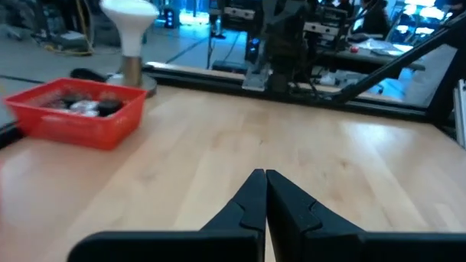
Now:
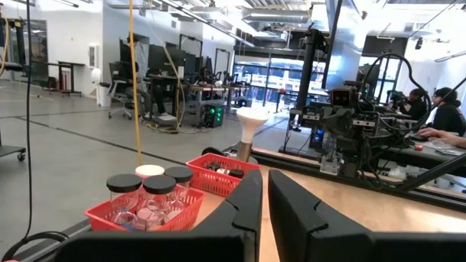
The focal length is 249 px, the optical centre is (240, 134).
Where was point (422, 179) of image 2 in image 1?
[361, 86]
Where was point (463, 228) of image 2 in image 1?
[401, 140]
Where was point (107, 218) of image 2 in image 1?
out of view
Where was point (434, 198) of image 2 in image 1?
[373, 107]
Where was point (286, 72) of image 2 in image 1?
out of view
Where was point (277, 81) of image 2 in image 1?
out of view
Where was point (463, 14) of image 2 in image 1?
out of view
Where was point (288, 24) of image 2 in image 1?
out of view
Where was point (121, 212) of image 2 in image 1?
out of view
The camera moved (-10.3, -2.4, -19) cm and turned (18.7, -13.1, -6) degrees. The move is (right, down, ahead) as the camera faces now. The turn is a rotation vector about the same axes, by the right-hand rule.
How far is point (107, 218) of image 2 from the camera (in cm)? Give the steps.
Same point in image 1: out of view, so can't triangulate
Depth by eye ≈ 35.8 cm
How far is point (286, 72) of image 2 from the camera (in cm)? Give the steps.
Same point in image 1: out of view, so can't triangulate
Depth by eye ≈ 503.6 cm
